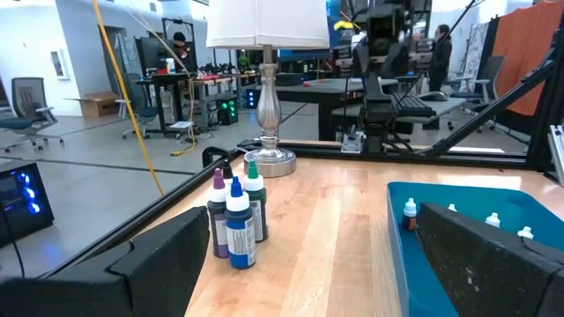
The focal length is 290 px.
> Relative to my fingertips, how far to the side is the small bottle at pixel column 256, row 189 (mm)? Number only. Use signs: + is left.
+50
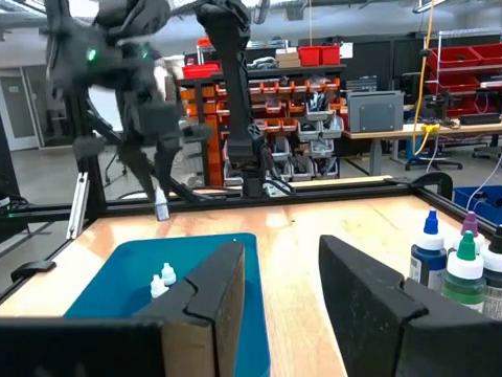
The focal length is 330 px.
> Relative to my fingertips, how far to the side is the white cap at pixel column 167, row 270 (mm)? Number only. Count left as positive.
+123
